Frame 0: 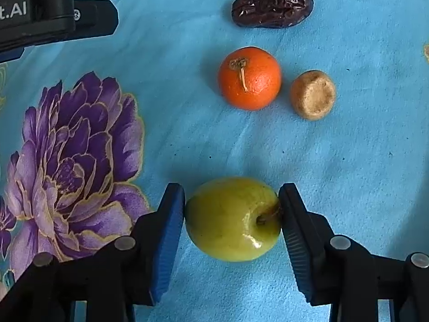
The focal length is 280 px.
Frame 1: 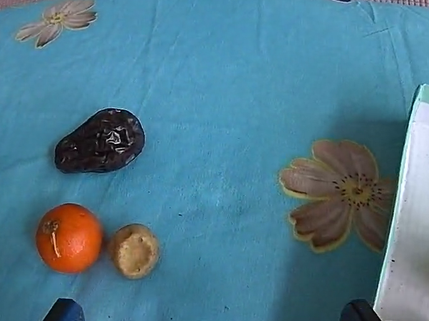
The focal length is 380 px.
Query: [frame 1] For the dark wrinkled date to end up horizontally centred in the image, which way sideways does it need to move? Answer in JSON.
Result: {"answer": "right"}
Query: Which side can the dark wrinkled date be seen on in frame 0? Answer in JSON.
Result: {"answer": "right"}
